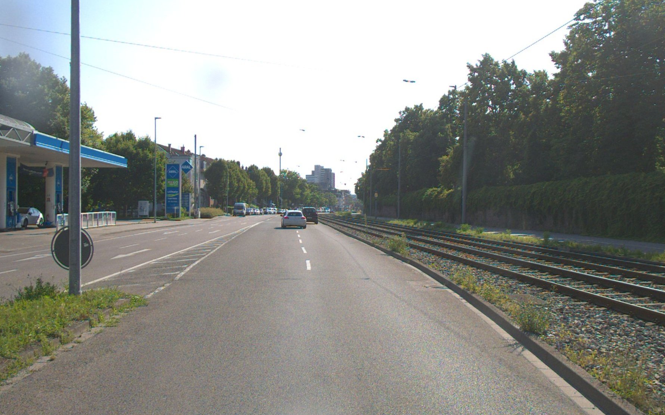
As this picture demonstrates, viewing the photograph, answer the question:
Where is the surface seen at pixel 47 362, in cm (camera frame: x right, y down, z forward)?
(-277, 144, 585)

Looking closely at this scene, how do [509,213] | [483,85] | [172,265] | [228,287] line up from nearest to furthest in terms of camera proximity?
1. [228,287]
2. [172,265]
3. [509,213]
4. [483,85]

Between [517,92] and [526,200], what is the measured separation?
63.4ft

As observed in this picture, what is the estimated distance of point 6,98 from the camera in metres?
58.6

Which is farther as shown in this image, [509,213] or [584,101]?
[509,213]

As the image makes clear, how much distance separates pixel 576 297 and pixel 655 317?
2137mm

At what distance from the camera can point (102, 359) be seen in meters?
6.05

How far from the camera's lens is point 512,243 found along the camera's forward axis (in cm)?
2653

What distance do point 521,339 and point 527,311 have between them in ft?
1.19

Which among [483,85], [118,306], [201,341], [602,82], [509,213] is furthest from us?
[483,85]

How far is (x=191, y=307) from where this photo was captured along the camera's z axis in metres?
9.29

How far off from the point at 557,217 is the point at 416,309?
29688mm

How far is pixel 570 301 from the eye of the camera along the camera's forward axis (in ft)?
33.8

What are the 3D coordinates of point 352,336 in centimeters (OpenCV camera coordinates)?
(24, 150, 734)

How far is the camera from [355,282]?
40.8 feet

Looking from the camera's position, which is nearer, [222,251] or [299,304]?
[299,304]

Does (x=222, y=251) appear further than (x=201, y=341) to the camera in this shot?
Yes

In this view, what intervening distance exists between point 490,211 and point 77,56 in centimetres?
4263

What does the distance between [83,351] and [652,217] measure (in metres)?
25.9

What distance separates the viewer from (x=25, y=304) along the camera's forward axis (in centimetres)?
787

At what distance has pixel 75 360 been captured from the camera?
5.98 meters

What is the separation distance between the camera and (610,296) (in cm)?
1005

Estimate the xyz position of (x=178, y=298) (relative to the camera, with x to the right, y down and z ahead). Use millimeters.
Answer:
(-2608, 1470, 10221)
